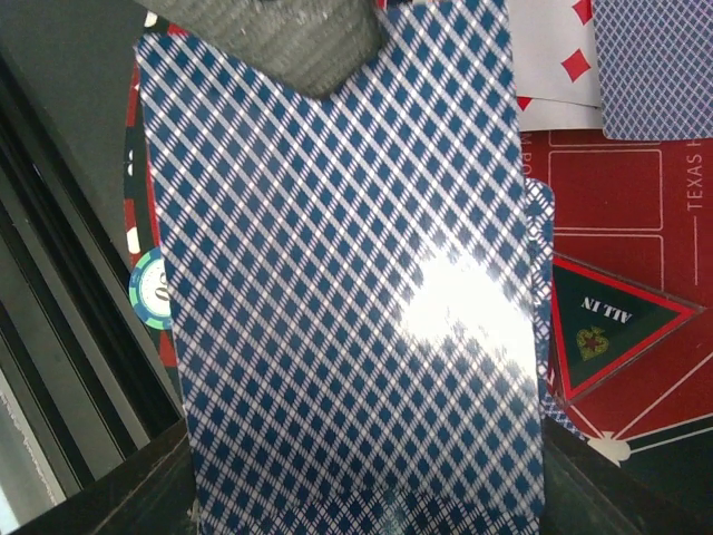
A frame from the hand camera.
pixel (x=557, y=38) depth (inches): 7.5
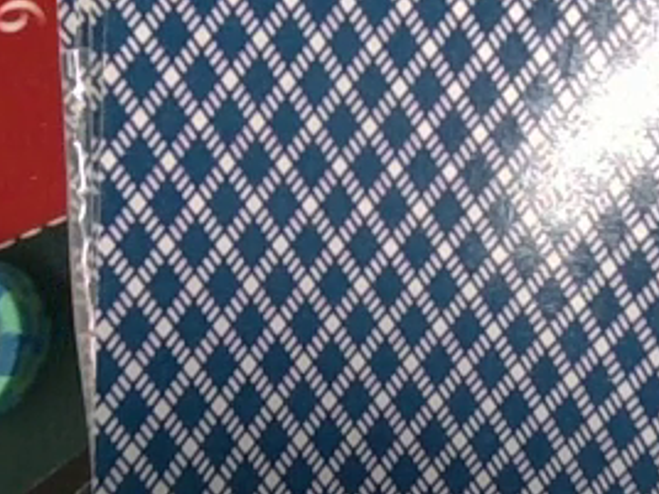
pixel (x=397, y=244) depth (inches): 2.7
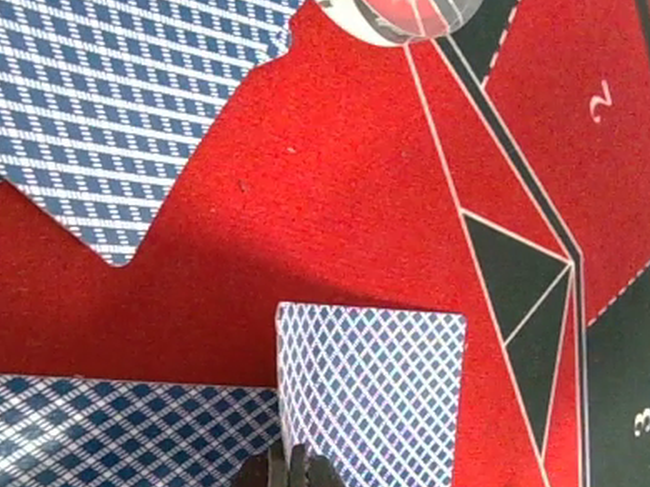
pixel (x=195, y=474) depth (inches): 4.2
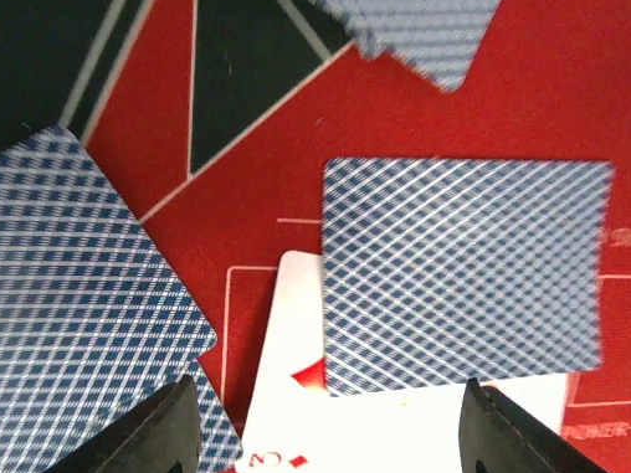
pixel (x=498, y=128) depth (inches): 5.0
